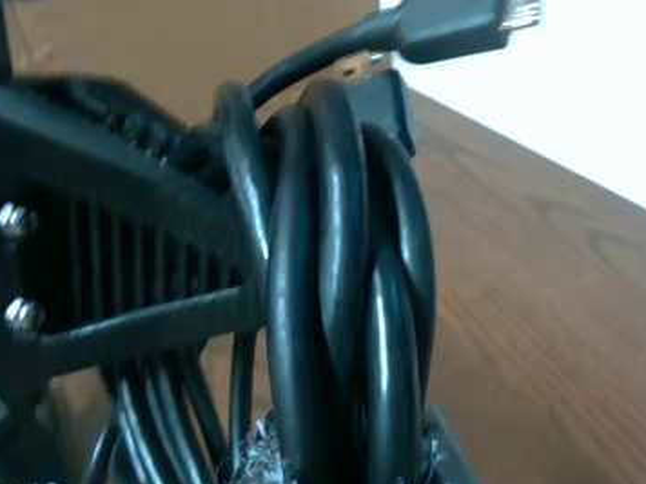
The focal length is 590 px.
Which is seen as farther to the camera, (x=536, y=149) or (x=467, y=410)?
(x=536, y=149)

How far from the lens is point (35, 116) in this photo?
0.116 meters

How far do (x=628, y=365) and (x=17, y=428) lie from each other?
553mm

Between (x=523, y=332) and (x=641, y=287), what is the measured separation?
6.13 inches

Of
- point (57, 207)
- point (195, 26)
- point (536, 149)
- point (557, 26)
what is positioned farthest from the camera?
point (195, 26)

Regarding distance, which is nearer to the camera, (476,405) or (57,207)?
(57,207)

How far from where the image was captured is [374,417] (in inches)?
2.86

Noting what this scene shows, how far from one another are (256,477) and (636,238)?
29.88 inches

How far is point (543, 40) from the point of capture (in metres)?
0.813

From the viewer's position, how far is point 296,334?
7.5cm

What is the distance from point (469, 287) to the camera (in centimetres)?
67.4

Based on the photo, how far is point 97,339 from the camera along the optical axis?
0.417ft

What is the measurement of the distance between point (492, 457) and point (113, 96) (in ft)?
1.512

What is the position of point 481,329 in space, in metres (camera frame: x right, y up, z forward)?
(0.170, -0.093, 0.621)

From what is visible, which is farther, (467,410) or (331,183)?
(467,410)

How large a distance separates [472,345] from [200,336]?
20.57 inches

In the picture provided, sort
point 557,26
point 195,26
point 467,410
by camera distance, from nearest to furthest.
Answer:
point 467,410, point 557,26, point 195,26

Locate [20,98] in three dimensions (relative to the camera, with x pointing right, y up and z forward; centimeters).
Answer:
(-5.9, 2.8, 11.8)

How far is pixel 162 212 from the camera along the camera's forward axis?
11.7 centimetres

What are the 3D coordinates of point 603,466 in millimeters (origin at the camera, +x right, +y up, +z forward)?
(238, -190, 483)

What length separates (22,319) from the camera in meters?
0.125

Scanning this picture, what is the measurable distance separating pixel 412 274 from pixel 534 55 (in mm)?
854

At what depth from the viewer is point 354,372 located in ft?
0.252
